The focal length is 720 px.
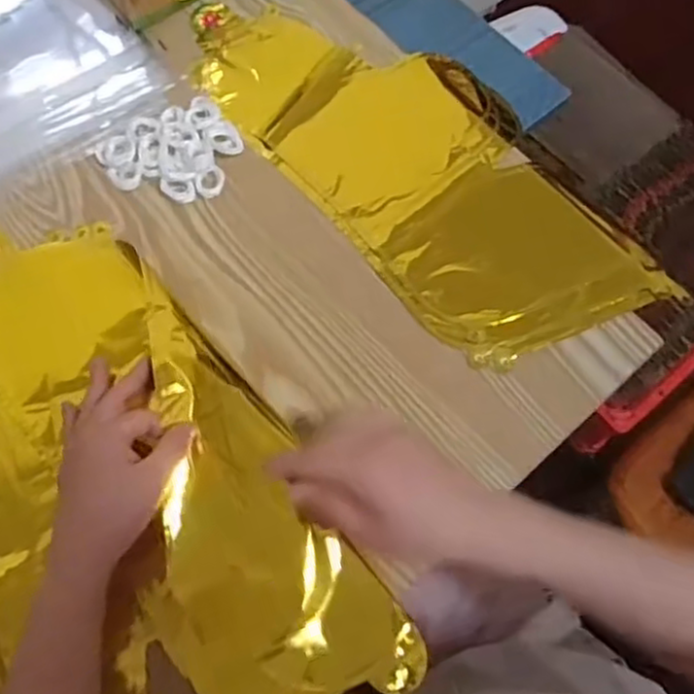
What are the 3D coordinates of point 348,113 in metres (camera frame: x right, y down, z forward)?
(0.001, -0.200, 0.603)

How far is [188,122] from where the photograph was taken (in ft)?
1.952

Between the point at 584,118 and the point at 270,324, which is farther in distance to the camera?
the point at 584,118

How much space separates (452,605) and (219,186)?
38.9cm

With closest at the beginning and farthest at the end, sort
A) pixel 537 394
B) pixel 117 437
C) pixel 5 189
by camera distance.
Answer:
1. pixel 117 437
2. pixel 537 394
3. pixel 5 189

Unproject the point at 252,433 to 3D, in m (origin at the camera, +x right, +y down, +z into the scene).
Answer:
(-0.063, 0.057, 0.487)

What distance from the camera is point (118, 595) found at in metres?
0.470

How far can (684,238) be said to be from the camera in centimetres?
83.5

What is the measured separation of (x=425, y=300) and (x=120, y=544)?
269 mm

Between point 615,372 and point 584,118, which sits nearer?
point 615,372

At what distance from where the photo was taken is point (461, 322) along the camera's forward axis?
0.540 metres

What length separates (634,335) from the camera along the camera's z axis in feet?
1.747

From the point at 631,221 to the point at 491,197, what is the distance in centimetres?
34.2

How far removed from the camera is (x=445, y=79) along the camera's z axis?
2.060 feet

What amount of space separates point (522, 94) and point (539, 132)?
0.208m

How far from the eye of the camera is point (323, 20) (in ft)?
2.111

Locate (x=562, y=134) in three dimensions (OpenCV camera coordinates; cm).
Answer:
(26.2, -25.8, 84.8)

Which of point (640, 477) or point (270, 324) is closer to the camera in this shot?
point (270, 324)

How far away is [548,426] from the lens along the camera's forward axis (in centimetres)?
51.2

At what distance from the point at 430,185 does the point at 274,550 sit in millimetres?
305

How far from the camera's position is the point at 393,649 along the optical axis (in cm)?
45.9

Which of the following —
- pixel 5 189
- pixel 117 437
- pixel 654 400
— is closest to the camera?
pixel 117 437

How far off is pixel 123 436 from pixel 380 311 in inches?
8.01
